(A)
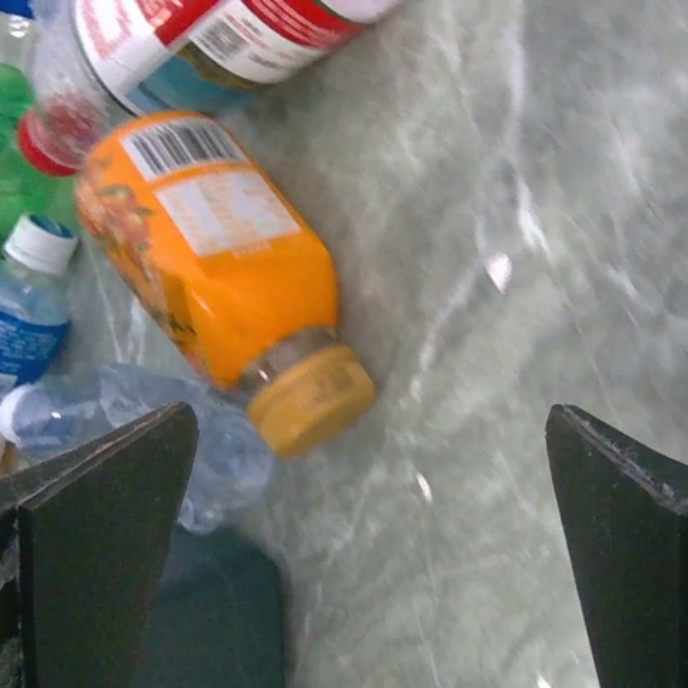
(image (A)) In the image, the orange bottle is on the left.
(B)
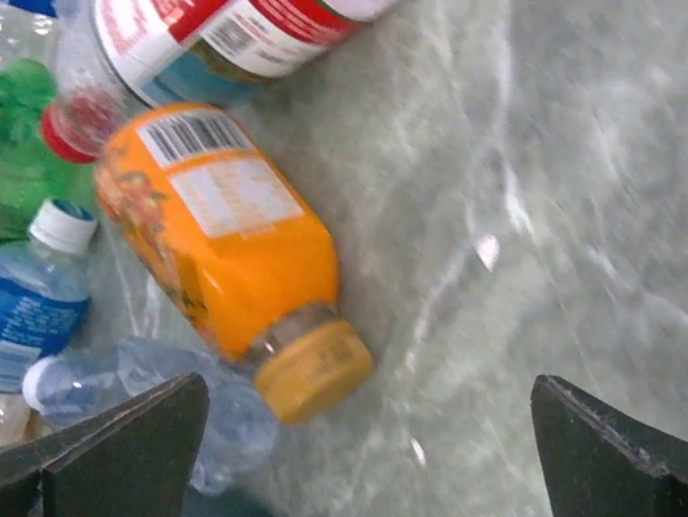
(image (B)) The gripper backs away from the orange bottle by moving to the right.
